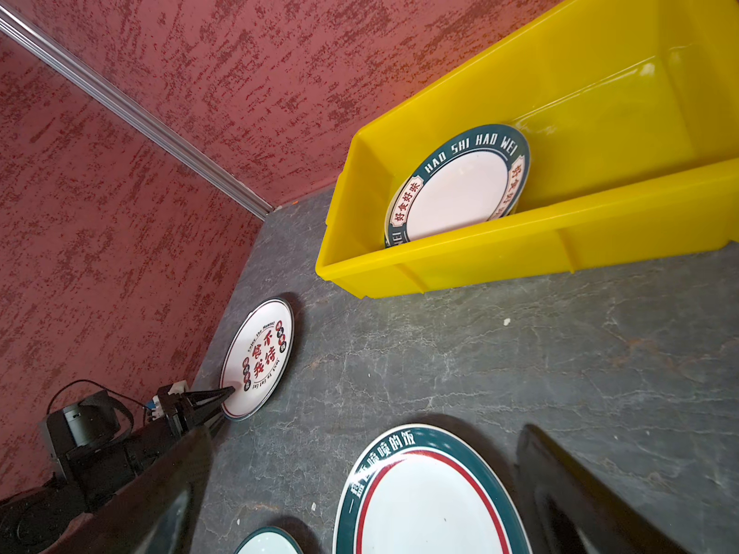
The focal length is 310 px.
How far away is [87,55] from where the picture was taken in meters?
0.571

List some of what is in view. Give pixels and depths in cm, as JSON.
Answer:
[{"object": "green-rimmed plate", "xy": [458, 192], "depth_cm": 37.0}, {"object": "yellow plastic bin", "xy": [593, 239], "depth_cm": 24.0}]

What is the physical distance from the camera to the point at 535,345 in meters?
0.285

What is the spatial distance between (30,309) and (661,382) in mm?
872

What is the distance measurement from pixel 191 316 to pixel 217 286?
0.299 feet

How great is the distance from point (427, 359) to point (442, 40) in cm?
37.4

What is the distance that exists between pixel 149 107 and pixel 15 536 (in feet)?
2.294

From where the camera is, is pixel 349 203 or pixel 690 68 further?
pixel 349 203

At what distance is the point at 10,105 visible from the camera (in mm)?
530

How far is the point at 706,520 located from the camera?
0.188 meters

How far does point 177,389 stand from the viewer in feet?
1.776

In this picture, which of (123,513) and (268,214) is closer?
(123,513)

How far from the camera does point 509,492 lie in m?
0.249

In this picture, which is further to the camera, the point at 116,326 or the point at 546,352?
the point at 116,326

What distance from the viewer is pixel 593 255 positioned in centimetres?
26.0

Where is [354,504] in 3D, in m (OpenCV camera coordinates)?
(-0.015, 0.211, 0.311)

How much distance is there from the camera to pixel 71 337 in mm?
574

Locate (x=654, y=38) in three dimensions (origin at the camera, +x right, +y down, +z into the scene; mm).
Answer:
(279, -219, 310)
